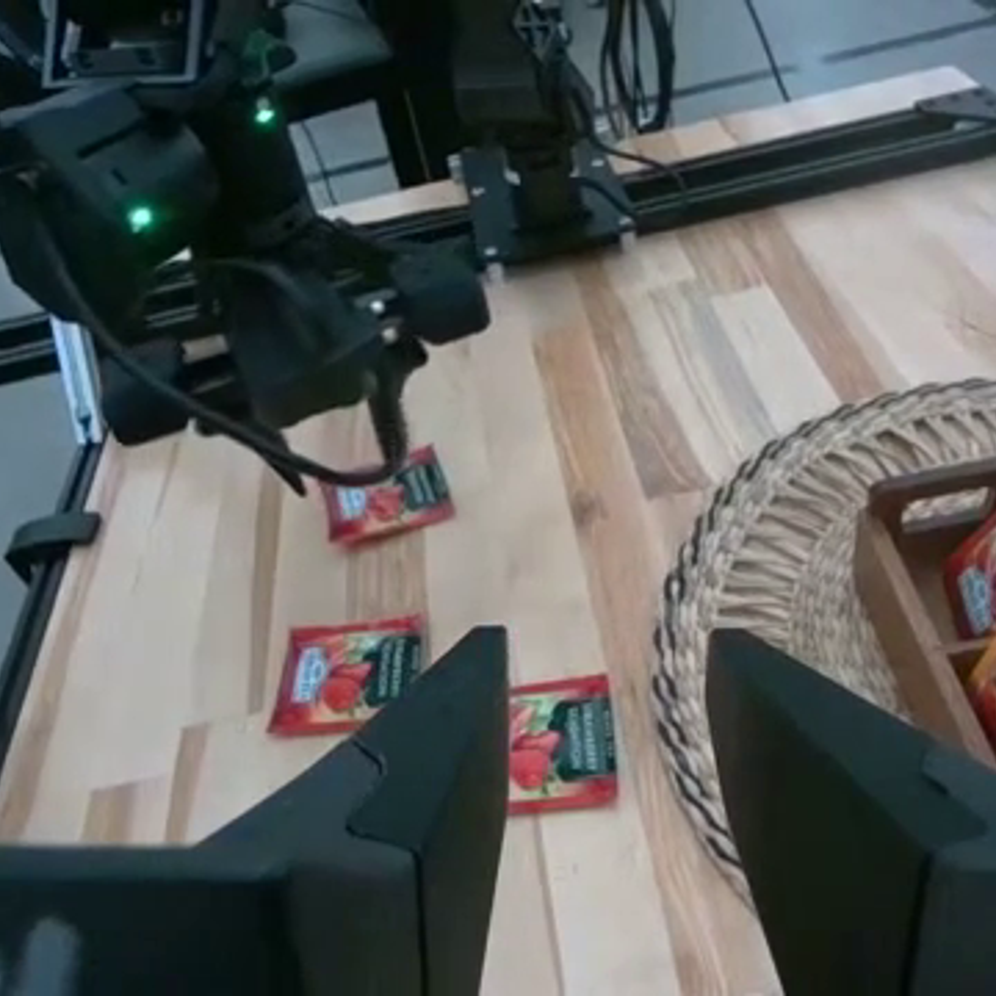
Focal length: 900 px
Distance and direction, both horizontal and vertical, from the gripper's aim to the red strawberry tea sachet at (349, 673)? A rough figure will do. Getting the TCP in line with the red strawberry tea sachet at (349, 673) takes 10 centimeters to the left and 19 centimeters down.
How far forward along the gripper's axis does the red strawberry tea sachet at (349, 673) sit relative to the gripper's fingertips? A rough figure will do. Projected onto the approach axis, the distance from the fingertips to the red strawberry tea sachet at (349, 673) comes to 31 centimeters.
